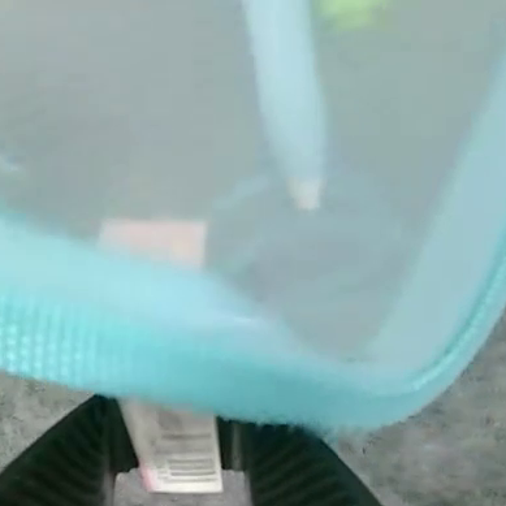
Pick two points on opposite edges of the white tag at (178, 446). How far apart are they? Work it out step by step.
True size ≈ 1.7 cm
Edge pixels: (134, 446), (219, 446)
Size in the image = 219 - 134 = 85 px
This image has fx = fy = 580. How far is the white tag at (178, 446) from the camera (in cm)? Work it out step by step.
Distance from the camera = focal length × true size / size in the image = 580 × 1.7 / 85 = 11.6 cm
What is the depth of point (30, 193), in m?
0.163
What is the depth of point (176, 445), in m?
0.115
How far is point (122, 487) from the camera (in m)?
0.229
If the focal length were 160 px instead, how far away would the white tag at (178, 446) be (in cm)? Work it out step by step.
Distance from the camera = focal length × true size / size in the image = 160 × 1.7 / 85 = 3.2 cm
